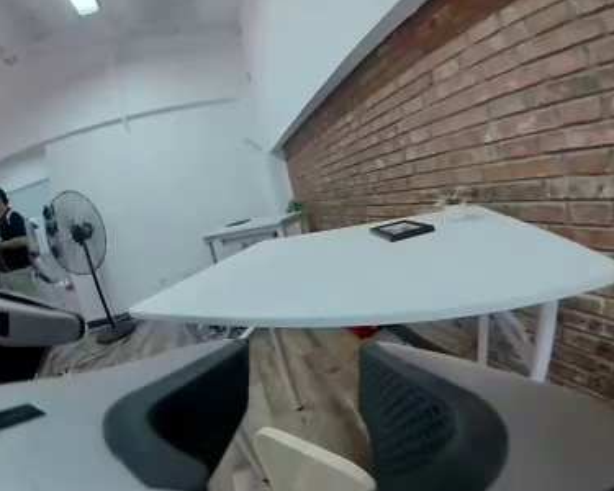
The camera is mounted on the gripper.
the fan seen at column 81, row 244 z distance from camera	175.2 cm
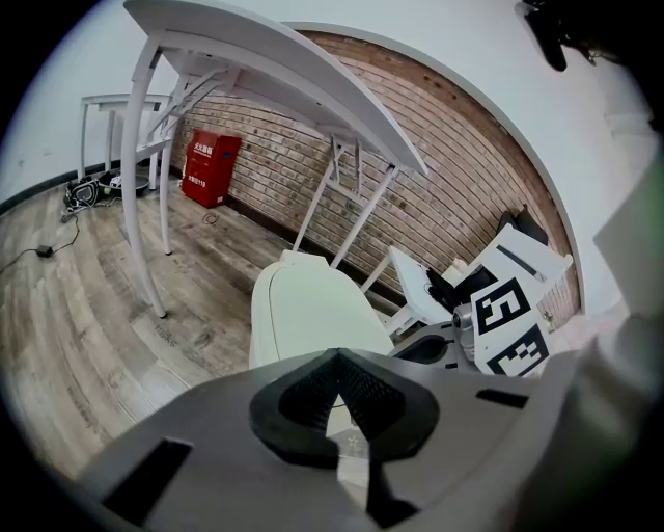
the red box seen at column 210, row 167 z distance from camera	78.7 cm
